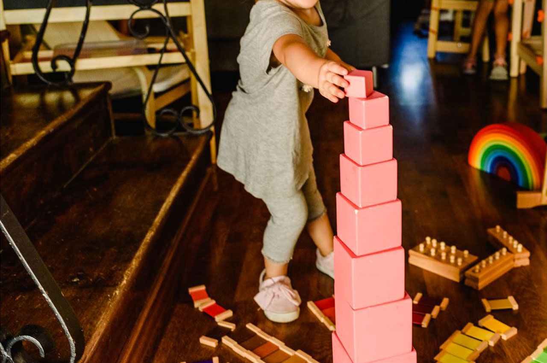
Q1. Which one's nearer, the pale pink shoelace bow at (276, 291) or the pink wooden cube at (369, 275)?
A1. That would be the pink wooden cube.

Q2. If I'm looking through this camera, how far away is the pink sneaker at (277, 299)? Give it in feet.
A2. 5ft from the camera.

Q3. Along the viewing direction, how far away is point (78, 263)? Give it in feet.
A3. I'd estimate 5ft.

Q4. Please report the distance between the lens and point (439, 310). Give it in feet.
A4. Roughly 5ft.

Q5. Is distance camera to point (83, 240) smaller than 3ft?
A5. Nope.

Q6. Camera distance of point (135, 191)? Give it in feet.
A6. Depth: 5ft.

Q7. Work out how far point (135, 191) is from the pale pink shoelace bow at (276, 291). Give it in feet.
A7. The distance is about 1ft.

